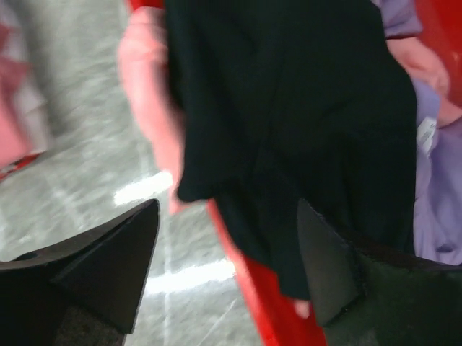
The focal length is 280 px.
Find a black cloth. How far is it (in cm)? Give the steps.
Location: (294, 94)
Edge pixels: (185, 149), (415, 149)
Span in pixels = 415 - 185 = 230 px
Actual span ~ 13.9 cm
Distance from the camera = focal length * actual span / span in pixels = 280 * 13.9 / 230 = 16.9 cm
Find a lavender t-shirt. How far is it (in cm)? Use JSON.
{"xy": [438, 174], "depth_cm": 20.9}
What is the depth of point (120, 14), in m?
0.318
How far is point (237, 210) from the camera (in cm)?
19.3
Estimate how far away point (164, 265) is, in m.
0.336
